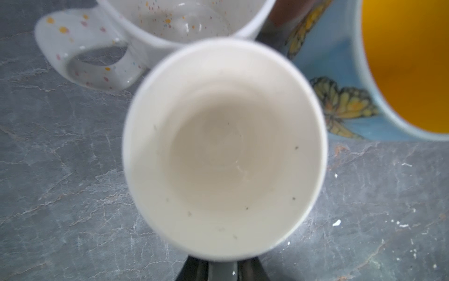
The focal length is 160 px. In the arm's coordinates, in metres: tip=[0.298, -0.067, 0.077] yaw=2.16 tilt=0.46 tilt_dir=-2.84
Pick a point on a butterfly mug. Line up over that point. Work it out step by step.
Butterfly mug: at (340, 107)
Spot straight below the gripper: (211, 192)
Offset right in the picture ~ 0.050 m
Offset up in the picture ~ 0.066 m
Picture right, in the arm's axes = (cos(yaw), sin(yaw)) = (cos(2.16), sin(2.16)) = (-0.556, 0.831)
Picture up, in the arm's axes = (-sin(yaw), cos(yaw)) = (-0.831, -0.556)
Move = offset right * picture right + offset up * picture up = 0.050 * (-0.556, 0.831) + 0.066 * (-0.831, -0.556) = (-0.083, 0.005) m
New position = tip + move = (0.298, -0.067) + (-0.083, 0.005) = (0.215, -0.062) m
Length of the move = sqrt((-0.083)**2 + 0.005**2) = 0.083 m
Lined up already (within 0.02 m)? 0.083 >= 0.02, so no
